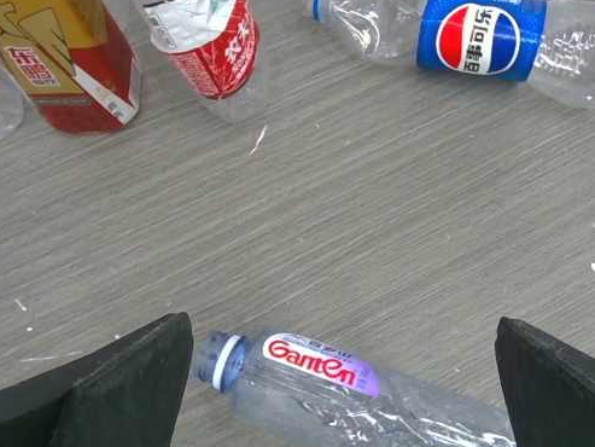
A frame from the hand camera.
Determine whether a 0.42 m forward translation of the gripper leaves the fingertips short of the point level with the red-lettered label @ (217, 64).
no
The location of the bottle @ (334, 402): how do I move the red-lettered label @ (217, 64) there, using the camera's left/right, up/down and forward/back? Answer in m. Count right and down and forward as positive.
[+0.068, +0.183, -0.036]
